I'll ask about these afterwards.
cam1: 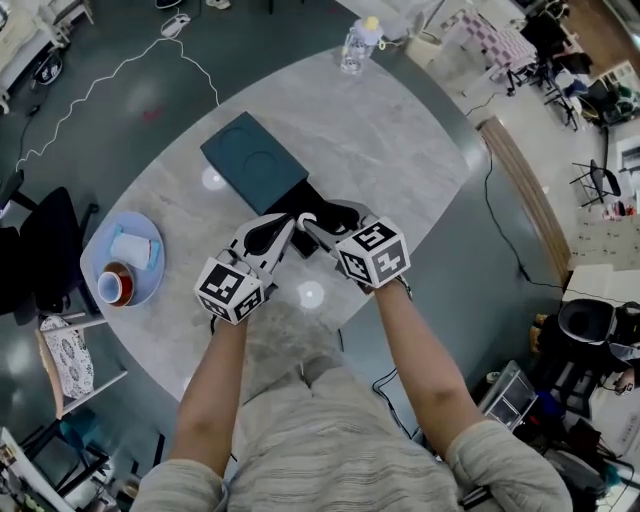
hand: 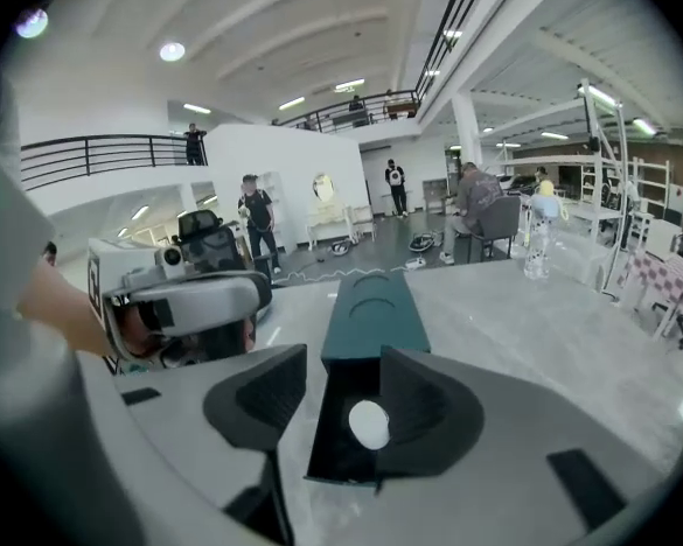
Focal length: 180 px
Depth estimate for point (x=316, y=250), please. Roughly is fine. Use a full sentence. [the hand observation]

Relative to the camera, point (x=316, y=250) sits at a depth of 3.8 m.

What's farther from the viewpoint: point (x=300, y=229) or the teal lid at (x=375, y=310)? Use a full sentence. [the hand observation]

Seen from the camera, of point (x=300, y=229) and the teal lid at (x=375, y=310) the further one is point (x=300, y=229).

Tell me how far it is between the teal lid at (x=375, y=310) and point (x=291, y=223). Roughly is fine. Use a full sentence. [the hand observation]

The vector from the teal lid at (x=375, y=310) to point (x=291, y=223) has a length of 4.2 m.

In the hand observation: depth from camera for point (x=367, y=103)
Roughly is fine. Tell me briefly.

Point (x=367, y=103) has a depth from the camera of 3.8 m.

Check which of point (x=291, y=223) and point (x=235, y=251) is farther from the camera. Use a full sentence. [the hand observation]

Of point (x=291, y=223) and point (x=235, y=251), the more remote from the camera is point (x=291, y=223).

